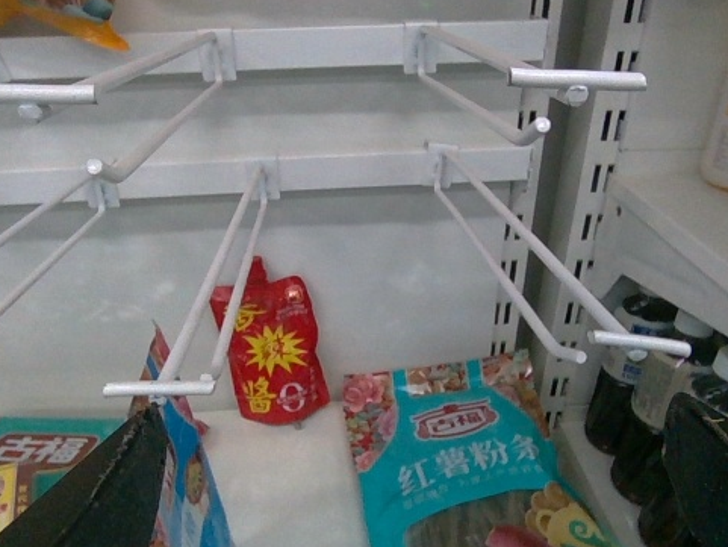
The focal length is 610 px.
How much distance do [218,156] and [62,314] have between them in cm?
22.0

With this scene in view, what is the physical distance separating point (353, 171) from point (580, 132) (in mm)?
218

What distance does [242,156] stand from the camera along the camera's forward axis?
1.629 ft

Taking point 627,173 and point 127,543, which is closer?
point 127,543

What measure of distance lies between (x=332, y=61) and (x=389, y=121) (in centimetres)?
7.4

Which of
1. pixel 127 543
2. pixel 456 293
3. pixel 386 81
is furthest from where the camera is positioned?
pixel 456 293

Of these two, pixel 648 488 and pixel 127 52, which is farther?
pixel 648 488

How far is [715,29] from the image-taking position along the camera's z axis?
1.662ft

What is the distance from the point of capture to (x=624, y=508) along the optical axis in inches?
22.99

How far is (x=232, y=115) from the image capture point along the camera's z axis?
1.594ft

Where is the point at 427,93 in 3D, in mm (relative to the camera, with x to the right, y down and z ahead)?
(51, -146, 502)

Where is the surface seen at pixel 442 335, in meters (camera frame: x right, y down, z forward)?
(0.081, 0.065, 0.631)

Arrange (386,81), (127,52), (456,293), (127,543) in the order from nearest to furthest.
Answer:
(127,543)
(127,52)
(386,81)
(456,293)

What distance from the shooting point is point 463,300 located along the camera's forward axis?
24.28 inches

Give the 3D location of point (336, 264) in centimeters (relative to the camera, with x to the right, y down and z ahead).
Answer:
(-2.6, -0.8, 57.4)

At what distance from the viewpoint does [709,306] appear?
0.425 metres

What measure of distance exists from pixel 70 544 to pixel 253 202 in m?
0.470

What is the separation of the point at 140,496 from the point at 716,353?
0.507 meters

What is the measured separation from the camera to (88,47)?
0.435 m

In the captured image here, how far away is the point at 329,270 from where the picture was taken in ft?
1.893

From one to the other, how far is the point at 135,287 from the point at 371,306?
22.3 centimetres

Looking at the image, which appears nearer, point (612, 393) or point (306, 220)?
point (306, 220)

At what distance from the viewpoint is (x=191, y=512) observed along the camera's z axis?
1.196ft
